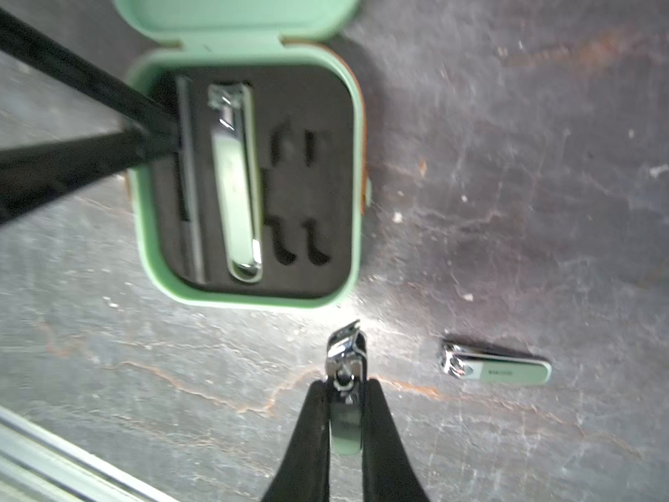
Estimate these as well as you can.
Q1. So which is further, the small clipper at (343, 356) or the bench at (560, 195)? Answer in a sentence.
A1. The bench sits farther back.

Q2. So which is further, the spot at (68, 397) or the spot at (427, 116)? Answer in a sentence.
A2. The spot at (68, 397) sits farther back.

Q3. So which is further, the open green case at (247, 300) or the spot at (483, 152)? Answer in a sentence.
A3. The open green case at (247, 300) sits farther back.

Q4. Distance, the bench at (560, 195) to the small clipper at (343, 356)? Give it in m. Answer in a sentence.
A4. My estimate is 0.121 m.

